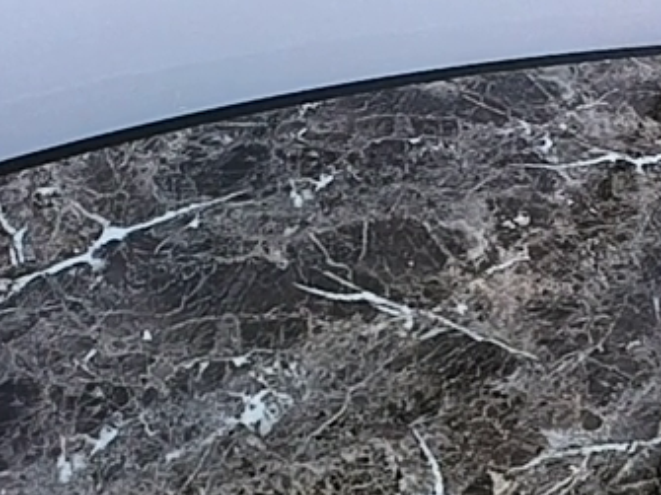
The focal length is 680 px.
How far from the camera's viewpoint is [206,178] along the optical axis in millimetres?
495

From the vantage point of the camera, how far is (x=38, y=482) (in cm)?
33.7

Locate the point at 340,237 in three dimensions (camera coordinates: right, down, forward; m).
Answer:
(0.007, -0.007, 0.479)

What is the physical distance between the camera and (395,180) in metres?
0.524

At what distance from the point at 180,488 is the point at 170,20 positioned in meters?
0.332

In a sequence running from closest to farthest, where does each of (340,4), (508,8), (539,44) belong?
(340,4), (508,8), (539,44)

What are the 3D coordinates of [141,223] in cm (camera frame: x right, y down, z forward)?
(-13.1, -1.7, 45.9)

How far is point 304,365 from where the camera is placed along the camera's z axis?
412 mm

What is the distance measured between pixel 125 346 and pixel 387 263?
18.7 centimetres

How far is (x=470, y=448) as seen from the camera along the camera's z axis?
1.291ft

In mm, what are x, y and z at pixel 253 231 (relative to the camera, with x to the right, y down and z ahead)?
(-53, -11, 469)

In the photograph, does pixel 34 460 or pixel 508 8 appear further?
pixel 508 8

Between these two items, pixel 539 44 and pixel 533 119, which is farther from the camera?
pixel 539 44

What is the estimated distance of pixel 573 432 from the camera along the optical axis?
410 millimetres

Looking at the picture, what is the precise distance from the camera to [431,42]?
0.624m

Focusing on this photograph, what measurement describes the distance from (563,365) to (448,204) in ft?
0.501

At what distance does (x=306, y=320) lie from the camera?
0.433m

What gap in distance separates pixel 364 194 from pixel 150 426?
23.7cm

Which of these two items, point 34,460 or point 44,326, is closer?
point 34,460

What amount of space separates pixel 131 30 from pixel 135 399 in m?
0.268

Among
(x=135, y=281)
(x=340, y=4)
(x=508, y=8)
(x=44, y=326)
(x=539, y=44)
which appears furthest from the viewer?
(x=539, y=44)

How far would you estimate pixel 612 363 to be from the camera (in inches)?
17.67

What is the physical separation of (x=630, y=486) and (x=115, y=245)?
378 mm
